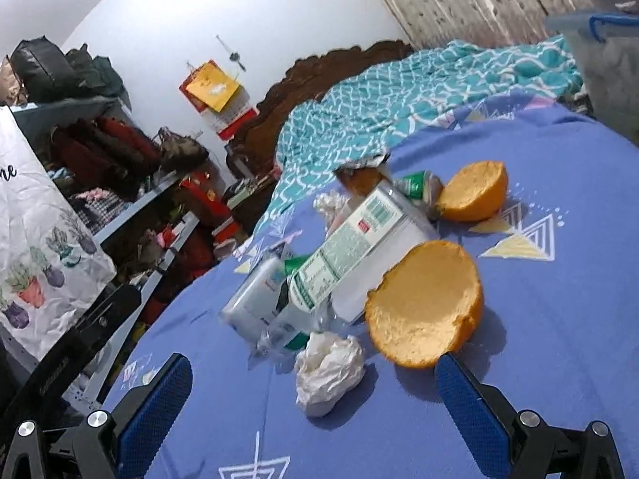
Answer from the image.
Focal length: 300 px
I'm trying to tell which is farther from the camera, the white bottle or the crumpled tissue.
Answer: Between the crumpled tissue and the white bottle, the one that lies farther from the camera is the white bottle.
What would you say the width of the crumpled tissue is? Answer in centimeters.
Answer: The real width of the crumpled tissue is roughly 6.8cm.
